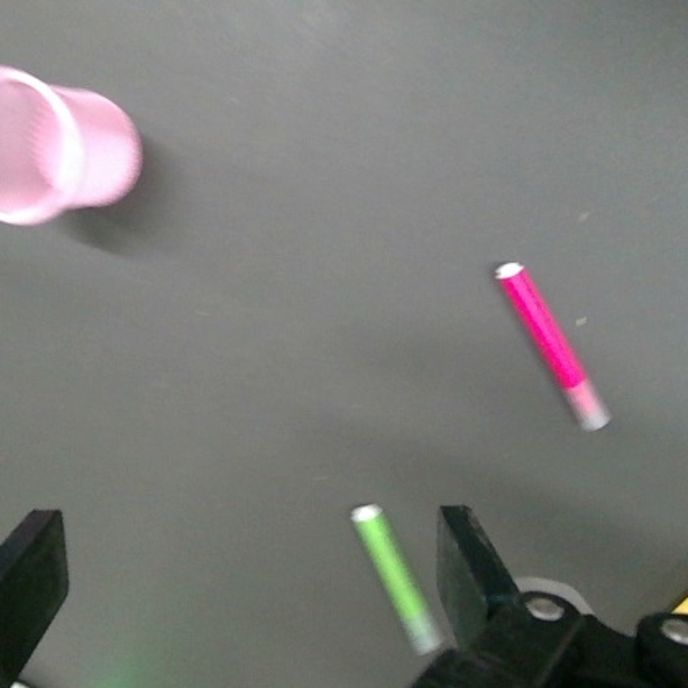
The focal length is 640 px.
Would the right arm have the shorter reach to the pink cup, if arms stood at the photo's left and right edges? No
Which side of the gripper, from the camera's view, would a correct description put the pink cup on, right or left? Left
